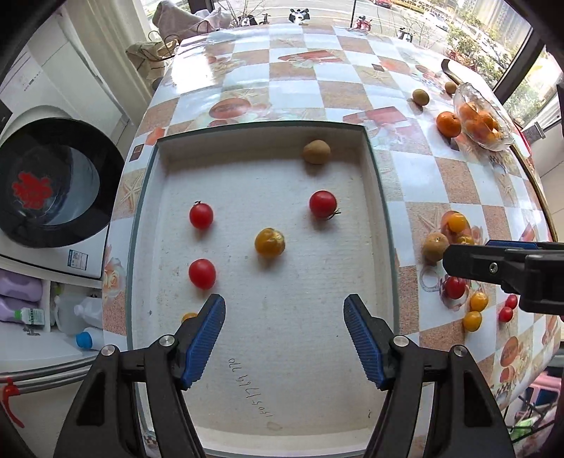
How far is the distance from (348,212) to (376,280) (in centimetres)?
6.5

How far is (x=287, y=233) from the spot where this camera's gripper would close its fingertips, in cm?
6.5

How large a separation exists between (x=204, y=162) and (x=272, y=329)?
173mm

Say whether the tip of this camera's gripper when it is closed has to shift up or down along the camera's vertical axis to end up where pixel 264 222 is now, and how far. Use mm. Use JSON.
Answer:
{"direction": "up", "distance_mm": 51}

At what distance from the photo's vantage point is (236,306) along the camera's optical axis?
6.55 inches

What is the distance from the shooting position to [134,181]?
0.207 m

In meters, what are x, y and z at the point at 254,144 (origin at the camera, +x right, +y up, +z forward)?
(-0.030, 0.095, 0.200)

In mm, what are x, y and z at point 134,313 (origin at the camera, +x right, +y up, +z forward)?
(-127, -62, 145)

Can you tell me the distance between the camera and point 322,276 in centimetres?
17.2

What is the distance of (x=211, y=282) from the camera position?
16.0 centimetres

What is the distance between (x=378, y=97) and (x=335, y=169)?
15.5 cm

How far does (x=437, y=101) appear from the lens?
0.235m

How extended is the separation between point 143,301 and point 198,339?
12.5 cm

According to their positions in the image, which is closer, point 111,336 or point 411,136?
point 111,336

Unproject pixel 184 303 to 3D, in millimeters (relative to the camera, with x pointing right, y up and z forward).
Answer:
(-86, -54, 168)

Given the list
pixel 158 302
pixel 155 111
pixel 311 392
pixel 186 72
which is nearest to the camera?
pixel 311 392

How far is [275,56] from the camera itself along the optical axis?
26.1 cm

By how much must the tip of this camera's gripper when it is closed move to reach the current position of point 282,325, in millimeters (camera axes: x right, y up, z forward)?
(-1, -32, 32)

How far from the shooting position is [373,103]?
0.743 ft

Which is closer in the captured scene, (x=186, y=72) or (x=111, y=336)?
(x=111, y=336)

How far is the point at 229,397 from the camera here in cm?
14.6

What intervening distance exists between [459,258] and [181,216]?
22.0cm

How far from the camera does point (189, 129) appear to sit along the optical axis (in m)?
0.221

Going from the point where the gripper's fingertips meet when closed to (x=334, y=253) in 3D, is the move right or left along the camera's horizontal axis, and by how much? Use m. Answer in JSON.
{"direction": "right", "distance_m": 0.042}

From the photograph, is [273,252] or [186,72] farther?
[186,72]

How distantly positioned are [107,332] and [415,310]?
0.317 meters

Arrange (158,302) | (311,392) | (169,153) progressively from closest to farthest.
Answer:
(311,392) → (158,302) → (169,153)
